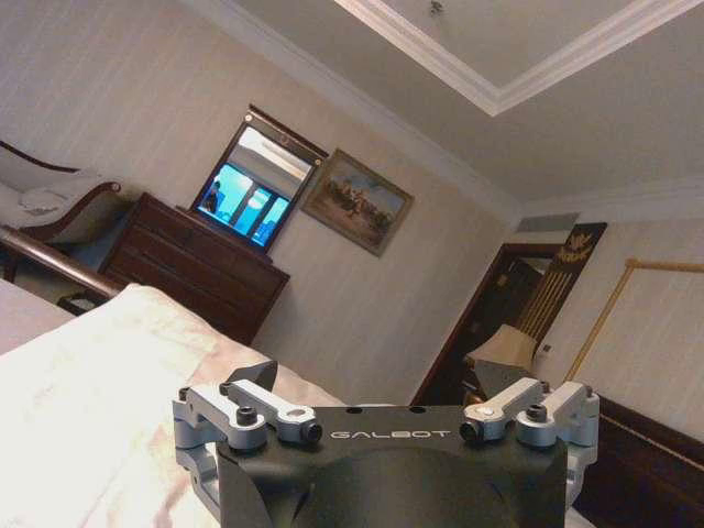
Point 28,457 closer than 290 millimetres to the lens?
Nope.
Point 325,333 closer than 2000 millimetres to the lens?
Nope.
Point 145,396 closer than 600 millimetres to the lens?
Nope.
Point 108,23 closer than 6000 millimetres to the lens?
Yep.
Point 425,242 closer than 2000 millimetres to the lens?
Nope.
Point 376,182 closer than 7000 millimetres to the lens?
Yep.
